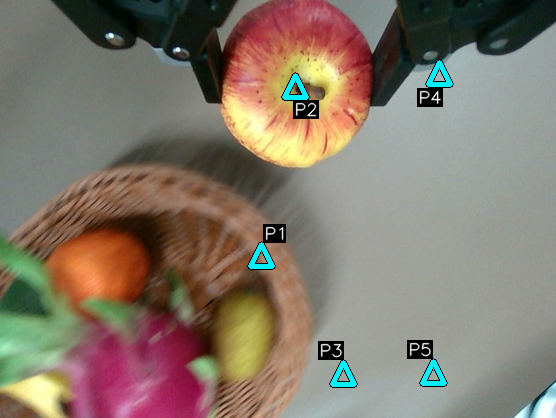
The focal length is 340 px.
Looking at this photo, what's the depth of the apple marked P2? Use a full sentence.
From where the picture was taken, the apple marked P2 is about 13.8 cm away.
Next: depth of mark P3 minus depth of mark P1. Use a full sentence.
The depth of mark P3 minus the depth of mark P1 comes out to 7.5 cm.
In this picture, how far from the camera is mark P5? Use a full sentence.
The camera's distance to mark P5 comes out to 30.7 cm.
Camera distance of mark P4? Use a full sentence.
The distance between the lens and mark P4 is 26.9 cm.
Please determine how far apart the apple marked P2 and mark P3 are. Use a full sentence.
In the real scene, the apple marked P2 and mark P3 are separated by 27.8 cm, point to point.
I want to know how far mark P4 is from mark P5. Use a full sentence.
The vector from mark P4 to mark P5 has a length of 26.3 cm.
